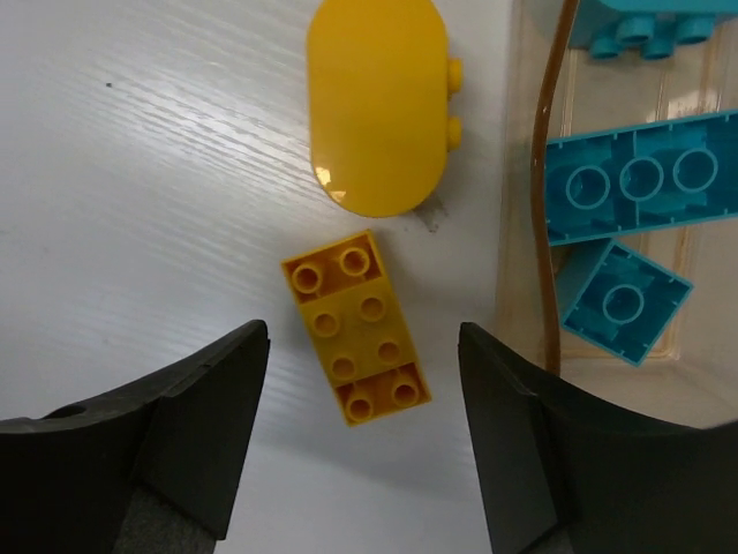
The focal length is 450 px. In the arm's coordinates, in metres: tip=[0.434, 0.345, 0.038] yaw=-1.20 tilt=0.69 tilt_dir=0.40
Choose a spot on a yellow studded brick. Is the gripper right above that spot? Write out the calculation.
Yellow studded brick: pixel (355, 330)
Going straight down, the gripper lands at: (361, 330)
Error right in the picture ≈ -0.002 m
Error up in the picture ≈ 0.000 m
Picture right, in the arm's axes = (cos(yaw), sin(yaw)) = (cos(-1.20), sin(-1.20)) = (0.362, -0.932)
Picture up, in the arm's axes = (-sin(yaw), cos(yaw)) = (0.932, 0.362)
Move = error right × picture right + error up × picture up = -0.002 × (0.362, -0.932) + 0.000 × (0.932, 0.362) = (-0.001, 0.002) m
New position = tip + move = (0.434, 0.345) + (-0.001, 0.002) = (0.433, 0.347) m
Length of the move = √((-0.001)² + 0.002²) = 0.002 m
Lined up (within 0.02 m)? 0.002 < 0.02, so yes
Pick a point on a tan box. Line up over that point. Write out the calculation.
Tan box: pixel (522, 242)
Going straight down, the gripper lands at: (361, 330)
Error right in the picture ≈ 0.057 m
Error up in the picture ≈ 0.027 m
Picture right, in the arm's axes = (cos(yaw), sin(yaw)) = (cos(-1.20), sin(-1.20)) = (0.362, -0.932)
Picture up, in the arm's axes = (-sin(yaw), cos(yaw)) = (0.932, 0.362)
Move = error right × picture right + error up × picture up = 0.057 × (0.362, -0.932) + 0.027 × (0.932, 0.362) = (0.046, -0.043) m
New position = tip + move = (0.434, 0.345) + (0.046, -0.043) = (0.480, 0.302) m
Length of the move = √(0.046² + (-0.043)²) = 0.063 m
Lined up to begin with (within 0.02 m)? 0.063 ≥ 0.02, so no
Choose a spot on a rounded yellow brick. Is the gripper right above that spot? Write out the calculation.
Rounded yellow brick: pixel (378, 105)
Going straight down, the gripper lands at: (361, 330)
Error right in the picture ≈ 0.006 m
Error up in the picture ≈ 0.068 m
Picture right, in the arm's axes = (cos(yaw), sin(yaw)) = (cos(-1.20), sin(-1.20)) = (0.362, -0.932)
Picture up, in the arm's axes = (-sin(yaw), cos(yaw)) = (0.932, 0.362)
Move = error right × picture right + error up × picture up = 0.006 × (0.362, -0.932) + 0.068 × (0.932, 0.362) = (0.066, 0.019) m
New position = tip + move = (0.434, 0.345) + (0.066, 0.019) = (0.500, 0.364) m
Length of the move = √(0.066² + 0.019²) = 0.069 m
Lined up (within 0.02 m)? 0.069 ≥ 0.02, so no
